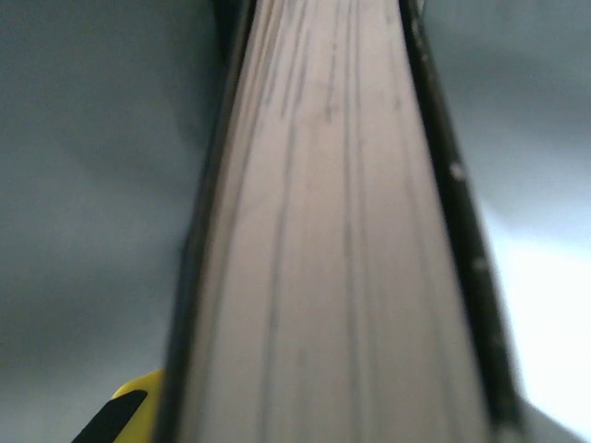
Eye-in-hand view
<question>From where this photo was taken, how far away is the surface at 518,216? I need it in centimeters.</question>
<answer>18.0 centimeters.</answer>
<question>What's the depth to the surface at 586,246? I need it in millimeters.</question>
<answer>157 millimeters.</answer>
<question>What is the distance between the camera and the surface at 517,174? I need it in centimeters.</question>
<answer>17.5 centimeters.</answer>
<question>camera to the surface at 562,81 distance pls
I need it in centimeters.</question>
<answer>14.8 centimeters.</answer>
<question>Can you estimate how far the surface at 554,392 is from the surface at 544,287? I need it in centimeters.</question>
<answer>5.9 centimeters.</answer>
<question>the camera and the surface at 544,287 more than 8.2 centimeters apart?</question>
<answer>Yes.</answer>
